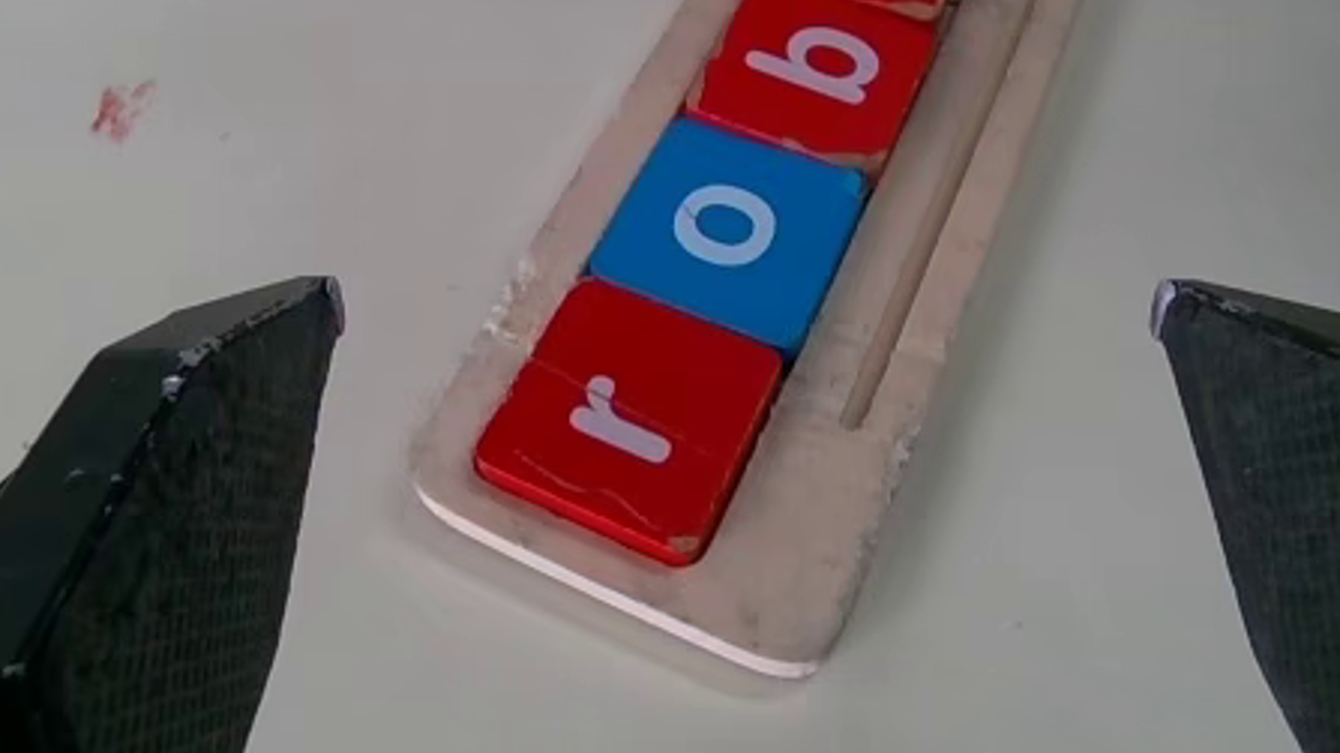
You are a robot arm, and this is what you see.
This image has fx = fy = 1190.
Q: Is it the blue block at pixel (729,229) or the long pale wooden tray that's closer to the camera? Reply in plain English.
A: Comparing the blue block at pixel (729,229) with the long pale wooden tray, the nearer to the camera is the long pale wooden tray.
Q: In the real world, how wide is the blue block at pixel (729,229) (millimeters)? Reply in plain English.
A: From the image, the width of the blue block at pixel (729,229) is estimated at 31 mm.
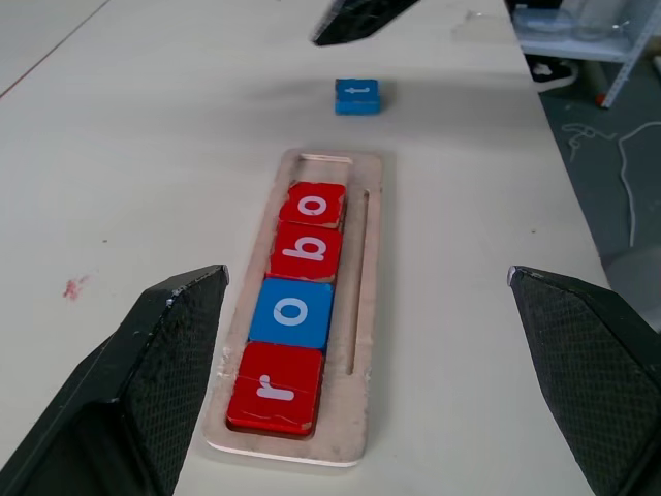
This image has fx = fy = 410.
Q: Is it the blue block at pixel (292,312) or the long pale wooden tray that's closer to the camera? Reply in plain English.
A: Comparing the blue block at pixel (292,312) with the long pale wooden tray, the nearer to the camera is the long pale wooden tray.
Q: In the real world, how wide is the long pale wooden tray (millimeters)? Reply in plain English.
A: From the image, the width of the long pale wooden tray is estimated at 59 mm.
